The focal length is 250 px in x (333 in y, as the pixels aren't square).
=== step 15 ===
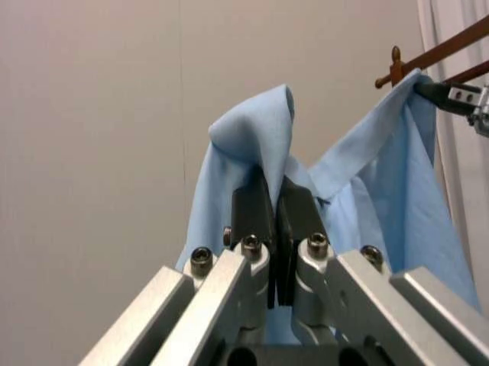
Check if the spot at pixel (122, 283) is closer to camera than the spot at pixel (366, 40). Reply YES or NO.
YES
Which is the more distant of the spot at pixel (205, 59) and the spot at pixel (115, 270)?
The spot at pixel (205, 59), I'd say.
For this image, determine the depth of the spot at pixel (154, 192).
Around 65.4 cm.
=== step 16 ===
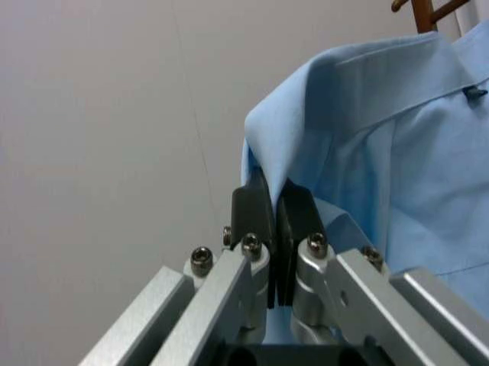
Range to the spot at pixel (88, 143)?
Around 57.8 cm.
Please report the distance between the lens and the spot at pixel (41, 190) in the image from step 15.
Around 56.1 cm.
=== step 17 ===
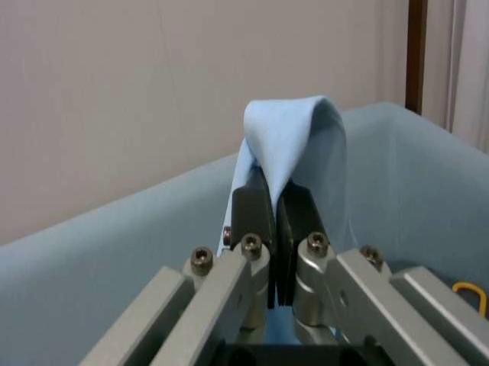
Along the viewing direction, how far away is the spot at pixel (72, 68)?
54.4 cm or so.
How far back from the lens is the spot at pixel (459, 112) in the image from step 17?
Looks like 98.3 cm.
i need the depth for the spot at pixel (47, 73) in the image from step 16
Looks like 56.0 cm.
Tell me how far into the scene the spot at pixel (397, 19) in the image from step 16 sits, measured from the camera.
Around 79.2 cm.
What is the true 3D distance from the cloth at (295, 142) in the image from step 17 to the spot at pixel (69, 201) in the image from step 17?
Looks like 65.4 cm.
